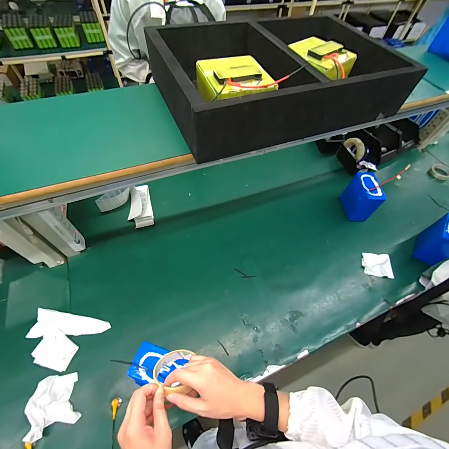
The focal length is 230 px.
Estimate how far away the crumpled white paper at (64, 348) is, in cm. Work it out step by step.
Edges: (37, 309), (111, 327)
Physical size ~ 21.7 cm
Apparent size = sqrt((111 - 37)**2 + (327 - 309)**2) = 76 px
Distance = focal length * physical size / apparent size = 230 * 21.7 / 76 = 65.7 cm
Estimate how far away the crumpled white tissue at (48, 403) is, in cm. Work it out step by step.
Edges: (76, 372), (23, 442)
Physical size ~ 21.8 cm
Apparent size = sqrt((76 - 23)**2 + (442 - 372)**2) = 88 px
Distance = focal length * physical size / apparent size = 230 * 21.8 / 88 = 57.0 cm
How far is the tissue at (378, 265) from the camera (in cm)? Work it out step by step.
Edges: (361, 265), (391, 265)
Physical size ~ 11.2 cm
Apparent size = 391 - 361 = 30 px
Distance = focal length * physical size / apparent size = 230 * 11.2 / 30 = 85.9 cm
